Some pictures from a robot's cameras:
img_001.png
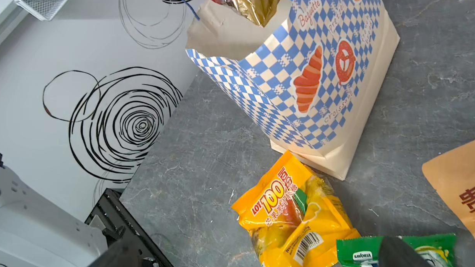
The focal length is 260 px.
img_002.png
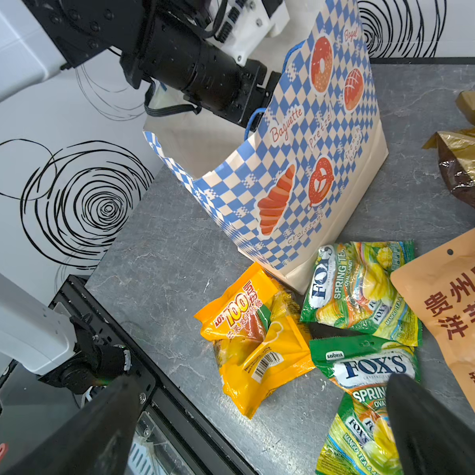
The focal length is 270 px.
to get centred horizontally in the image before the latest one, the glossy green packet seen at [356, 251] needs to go left.
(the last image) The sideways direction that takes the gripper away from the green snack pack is left.
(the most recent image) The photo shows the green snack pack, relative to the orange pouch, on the right.
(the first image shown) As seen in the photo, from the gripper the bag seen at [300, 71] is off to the right.
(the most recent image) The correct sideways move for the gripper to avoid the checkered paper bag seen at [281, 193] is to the left.
